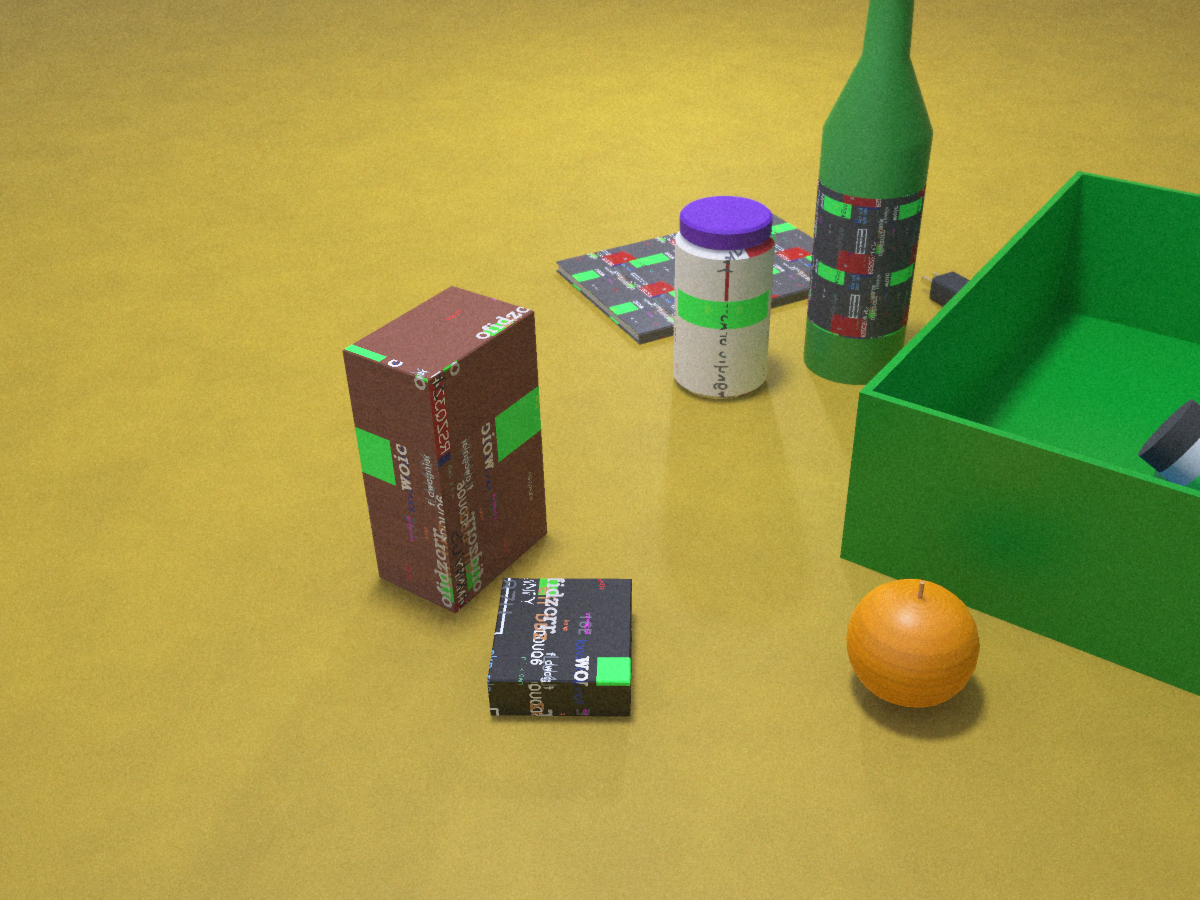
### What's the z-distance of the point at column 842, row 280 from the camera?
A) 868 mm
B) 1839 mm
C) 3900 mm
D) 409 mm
A

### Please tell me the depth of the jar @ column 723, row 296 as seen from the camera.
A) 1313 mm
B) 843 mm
B

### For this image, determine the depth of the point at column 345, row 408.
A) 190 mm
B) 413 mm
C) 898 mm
C

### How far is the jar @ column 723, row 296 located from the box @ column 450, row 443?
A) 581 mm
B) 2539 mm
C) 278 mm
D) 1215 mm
C

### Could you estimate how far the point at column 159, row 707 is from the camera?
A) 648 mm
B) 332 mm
A

